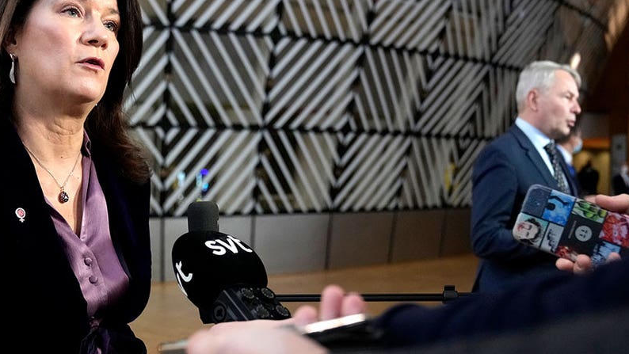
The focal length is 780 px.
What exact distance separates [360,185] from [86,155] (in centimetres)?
1117

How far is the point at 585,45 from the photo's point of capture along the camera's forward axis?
726 inches

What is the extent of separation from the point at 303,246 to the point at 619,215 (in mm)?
10438

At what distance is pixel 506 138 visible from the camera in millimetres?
3701

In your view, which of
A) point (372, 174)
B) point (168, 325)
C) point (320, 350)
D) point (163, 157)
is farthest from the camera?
point (372, 174)

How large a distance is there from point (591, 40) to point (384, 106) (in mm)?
7954

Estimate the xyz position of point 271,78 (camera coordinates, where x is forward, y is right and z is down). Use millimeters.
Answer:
(11911, -657, -1504)

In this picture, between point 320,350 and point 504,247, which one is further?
point 504,247

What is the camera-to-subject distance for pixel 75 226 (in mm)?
1982

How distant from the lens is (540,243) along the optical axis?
2.40m

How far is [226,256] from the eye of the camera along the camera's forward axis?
4.66 ft

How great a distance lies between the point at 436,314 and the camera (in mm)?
710

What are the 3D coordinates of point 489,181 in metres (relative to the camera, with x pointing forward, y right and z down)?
(3.60, 0.80, 0.02)

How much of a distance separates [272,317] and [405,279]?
1058 centimetres

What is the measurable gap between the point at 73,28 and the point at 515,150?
2.27 metres

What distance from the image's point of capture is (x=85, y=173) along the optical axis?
6.85ft

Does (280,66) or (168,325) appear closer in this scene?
(168,325)

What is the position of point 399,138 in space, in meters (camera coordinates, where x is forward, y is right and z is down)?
(13.63, 1.48, -0.66)

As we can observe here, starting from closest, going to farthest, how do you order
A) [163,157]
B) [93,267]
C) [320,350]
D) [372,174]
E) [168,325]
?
1. [320,350]
2. [93,267]
3. [168,325]
4. [163,157]
5. [372,174]

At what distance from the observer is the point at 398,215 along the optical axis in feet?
45.5

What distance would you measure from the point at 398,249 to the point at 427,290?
344 cm

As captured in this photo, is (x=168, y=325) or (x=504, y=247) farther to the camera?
(x=168, y=325)

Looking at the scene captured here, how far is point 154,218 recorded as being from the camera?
11.3 metres
